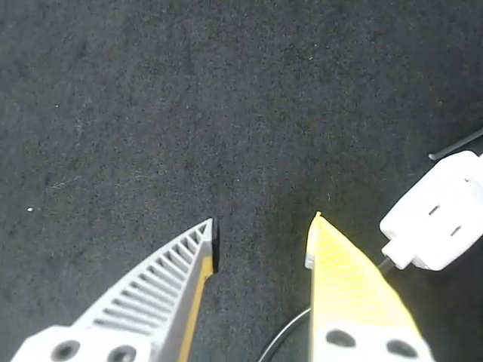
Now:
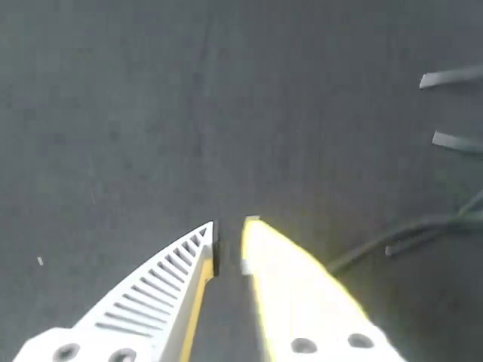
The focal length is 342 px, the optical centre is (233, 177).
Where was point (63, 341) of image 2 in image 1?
on the gripper
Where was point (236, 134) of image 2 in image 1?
[231, 30]
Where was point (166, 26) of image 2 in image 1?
out of view
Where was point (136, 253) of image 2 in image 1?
[134, 189]
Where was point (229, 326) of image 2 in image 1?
[248, 257]
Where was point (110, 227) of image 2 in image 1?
[100, 164]
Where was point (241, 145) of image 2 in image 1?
[239, 45]
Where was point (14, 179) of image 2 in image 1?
out of view
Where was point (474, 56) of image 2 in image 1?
out of view
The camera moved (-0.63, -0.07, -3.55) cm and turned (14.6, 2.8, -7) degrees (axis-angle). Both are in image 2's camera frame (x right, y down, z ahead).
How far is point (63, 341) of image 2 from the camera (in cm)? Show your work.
In image 1: it moves with the camera, so can't triangulate
Depth by eye ≈ 7.1 cm
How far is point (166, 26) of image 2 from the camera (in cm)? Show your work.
In image 1: out of view, so can't triangulate
Depth by eye ≈ 28.2 cm
